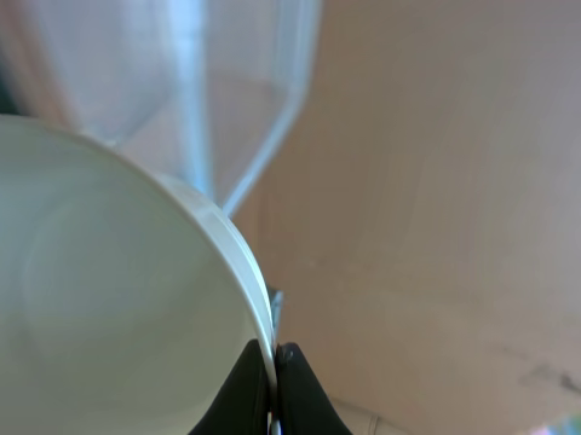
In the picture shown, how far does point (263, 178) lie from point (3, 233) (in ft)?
2.024

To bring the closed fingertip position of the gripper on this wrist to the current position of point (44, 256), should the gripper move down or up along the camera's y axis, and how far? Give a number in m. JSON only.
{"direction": "up", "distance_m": 0.021}

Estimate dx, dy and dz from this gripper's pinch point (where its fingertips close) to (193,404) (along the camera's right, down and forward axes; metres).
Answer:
(-0.027, 0.028, 0.032)

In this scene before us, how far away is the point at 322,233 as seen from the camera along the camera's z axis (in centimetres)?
77.6

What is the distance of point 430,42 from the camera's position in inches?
18.86

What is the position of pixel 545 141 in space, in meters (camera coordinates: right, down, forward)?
(0.326, -0.097, 0.515)

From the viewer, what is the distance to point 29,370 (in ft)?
0.414

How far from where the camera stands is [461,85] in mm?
501

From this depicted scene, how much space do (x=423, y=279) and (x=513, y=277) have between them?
6.00 inches

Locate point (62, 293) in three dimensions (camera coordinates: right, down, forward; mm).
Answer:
(-76, 25, 127)

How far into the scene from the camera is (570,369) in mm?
808

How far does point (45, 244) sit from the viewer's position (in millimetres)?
122

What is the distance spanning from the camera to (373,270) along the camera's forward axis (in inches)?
31.45

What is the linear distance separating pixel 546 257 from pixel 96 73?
2.231 ft

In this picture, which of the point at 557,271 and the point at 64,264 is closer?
the point at 64,264

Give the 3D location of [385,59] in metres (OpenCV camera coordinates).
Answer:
(0.121, -0.203, 0.510)

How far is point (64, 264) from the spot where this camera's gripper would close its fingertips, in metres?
0.077

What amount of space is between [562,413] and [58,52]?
1183 mm

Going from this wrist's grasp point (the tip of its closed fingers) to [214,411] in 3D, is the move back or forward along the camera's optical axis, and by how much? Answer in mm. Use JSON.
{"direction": "back", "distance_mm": 35}

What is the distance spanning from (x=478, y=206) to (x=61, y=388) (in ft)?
2.015

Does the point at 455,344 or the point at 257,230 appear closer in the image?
the point at 257,230

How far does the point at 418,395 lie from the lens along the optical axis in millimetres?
1115

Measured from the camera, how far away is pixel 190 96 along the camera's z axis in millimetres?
372

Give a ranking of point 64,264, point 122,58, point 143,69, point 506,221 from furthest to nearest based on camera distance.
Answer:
point 506,221 → point 143,69 → point 122,58 → point 64,264

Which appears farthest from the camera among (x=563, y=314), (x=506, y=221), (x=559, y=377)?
(x=559, y=377)

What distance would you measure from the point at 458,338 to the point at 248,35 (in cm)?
77.9

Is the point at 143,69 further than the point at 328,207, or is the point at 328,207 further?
the point at 328,207
